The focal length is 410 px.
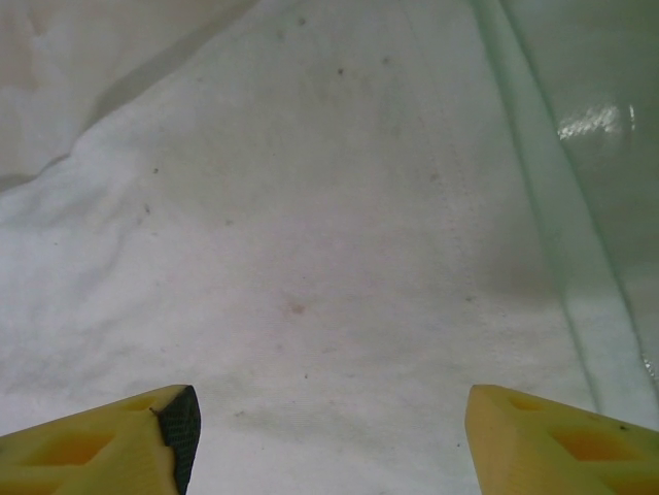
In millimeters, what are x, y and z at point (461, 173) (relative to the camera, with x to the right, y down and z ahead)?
(34, -20, 104)

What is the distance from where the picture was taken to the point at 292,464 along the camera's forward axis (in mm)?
156

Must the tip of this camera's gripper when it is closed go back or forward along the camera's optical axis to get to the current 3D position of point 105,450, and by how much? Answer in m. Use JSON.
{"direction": "back", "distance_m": 0.030}

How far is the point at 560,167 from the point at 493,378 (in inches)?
2.48

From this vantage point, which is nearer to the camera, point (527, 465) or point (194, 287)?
point (527, 465)

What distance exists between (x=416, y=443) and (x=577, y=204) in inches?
3.56

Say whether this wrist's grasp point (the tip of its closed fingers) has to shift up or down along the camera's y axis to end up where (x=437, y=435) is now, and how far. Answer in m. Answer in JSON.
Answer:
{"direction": "down", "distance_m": 0.025}

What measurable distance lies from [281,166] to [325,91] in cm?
2.4

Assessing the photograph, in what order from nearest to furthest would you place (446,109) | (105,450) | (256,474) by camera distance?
(105,450)
(446,109)
(256,474)

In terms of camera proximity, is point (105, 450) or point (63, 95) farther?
point (63, 95)

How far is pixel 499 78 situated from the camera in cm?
9.5

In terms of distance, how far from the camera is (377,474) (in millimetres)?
145

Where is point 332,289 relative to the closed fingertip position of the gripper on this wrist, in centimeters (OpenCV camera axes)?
(0.0, -2.4, 3.3)

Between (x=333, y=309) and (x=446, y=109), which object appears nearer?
(x=446, y=109)

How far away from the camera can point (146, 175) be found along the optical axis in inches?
5.20

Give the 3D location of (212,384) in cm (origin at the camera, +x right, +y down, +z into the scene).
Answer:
(-4.5, 5.0, 15.4)

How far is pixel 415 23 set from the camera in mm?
96

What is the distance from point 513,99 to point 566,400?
85 mm

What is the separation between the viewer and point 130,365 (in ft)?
0.537

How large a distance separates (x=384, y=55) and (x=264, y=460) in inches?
5.89

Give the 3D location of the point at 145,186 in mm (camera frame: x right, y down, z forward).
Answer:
(-61, -22, 134)

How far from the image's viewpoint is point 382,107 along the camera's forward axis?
0.104 metres

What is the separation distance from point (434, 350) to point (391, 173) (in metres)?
0.054

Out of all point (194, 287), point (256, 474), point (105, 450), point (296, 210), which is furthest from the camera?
point (256, 474)

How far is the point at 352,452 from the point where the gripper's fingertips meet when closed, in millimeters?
64

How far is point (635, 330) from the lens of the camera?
10.4 cm

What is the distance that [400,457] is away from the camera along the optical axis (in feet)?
0.458
